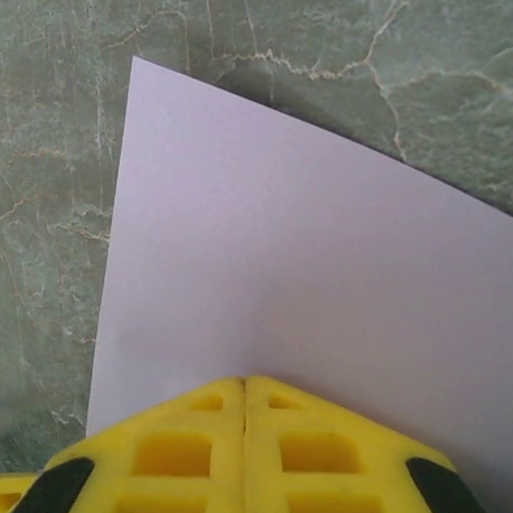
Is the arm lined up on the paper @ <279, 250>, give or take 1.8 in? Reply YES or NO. YES
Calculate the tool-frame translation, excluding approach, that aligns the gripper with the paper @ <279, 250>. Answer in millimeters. Move 5 mm to the right and 27 mm up.
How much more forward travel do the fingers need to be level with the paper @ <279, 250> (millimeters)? I'd say 8 mm.
